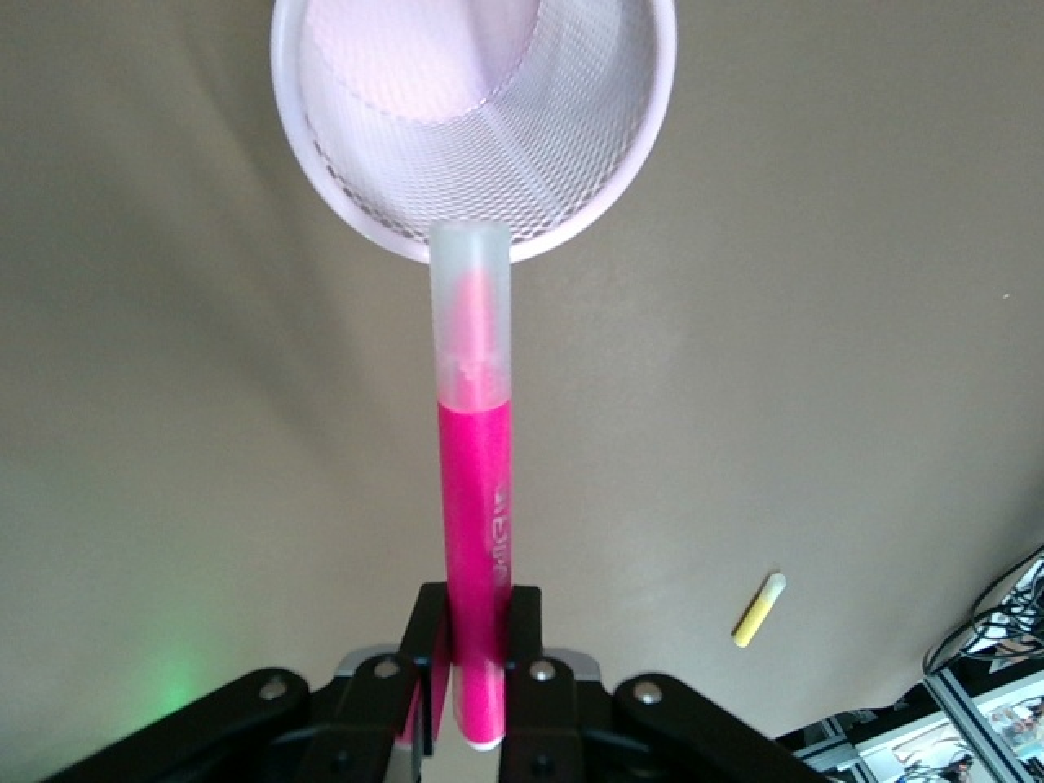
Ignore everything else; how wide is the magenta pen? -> About 14 millimeters.
